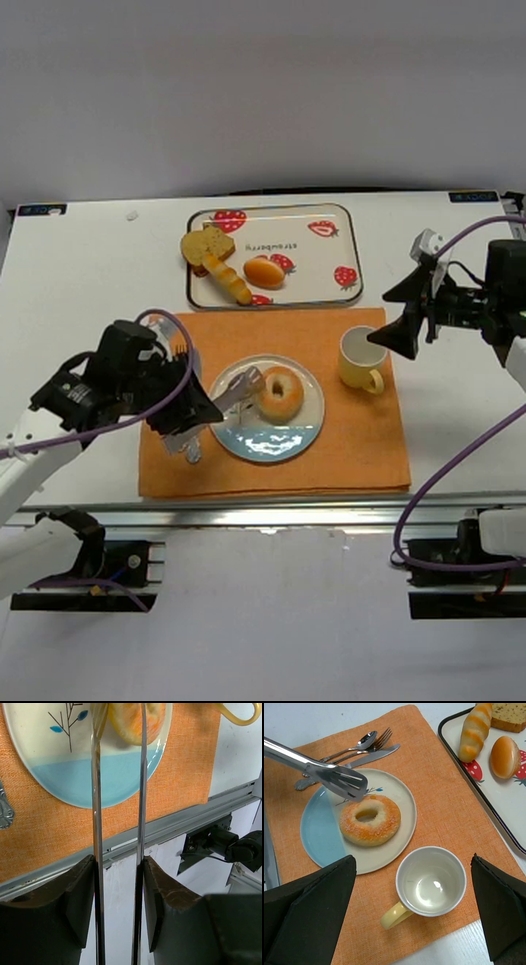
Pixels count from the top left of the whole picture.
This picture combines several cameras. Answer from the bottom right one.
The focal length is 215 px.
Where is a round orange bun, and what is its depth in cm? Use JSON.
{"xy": [504, 756], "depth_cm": 38.0}
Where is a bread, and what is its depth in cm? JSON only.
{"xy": [369, 819], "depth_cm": 36.4}
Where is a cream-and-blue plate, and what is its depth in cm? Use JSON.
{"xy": [318, 828], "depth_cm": 37.9}
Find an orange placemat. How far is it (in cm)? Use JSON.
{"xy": [455, 823], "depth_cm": 37.2}
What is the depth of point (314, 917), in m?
0.093
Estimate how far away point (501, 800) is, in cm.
39.1
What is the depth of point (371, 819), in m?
0.364
